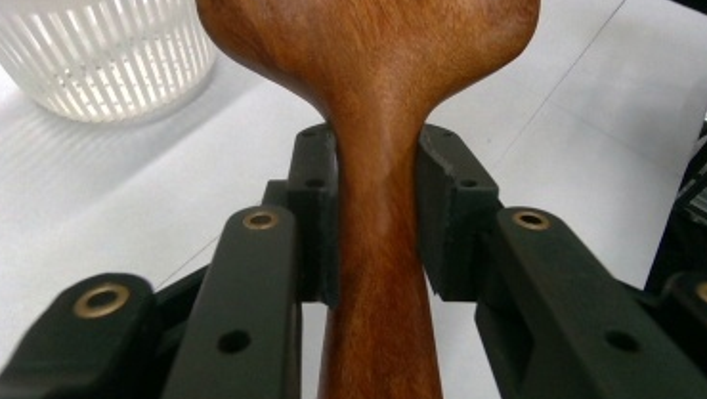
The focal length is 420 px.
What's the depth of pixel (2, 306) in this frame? 0.188 m
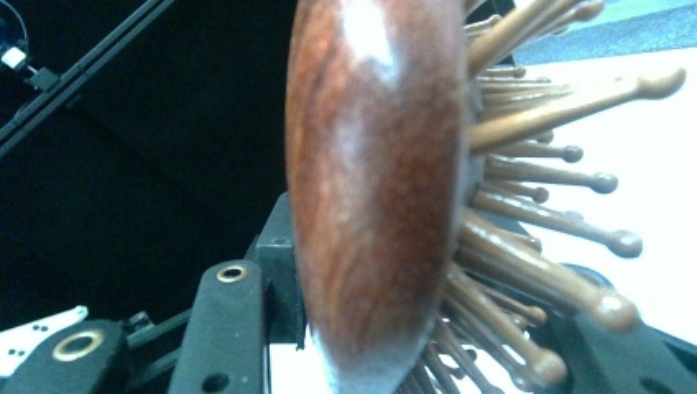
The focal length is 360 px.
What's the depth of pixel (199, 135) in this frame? 1.103 m
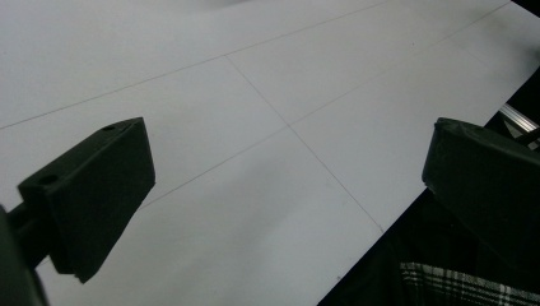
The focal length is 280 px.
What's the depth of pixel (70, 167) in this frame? 0.060 m
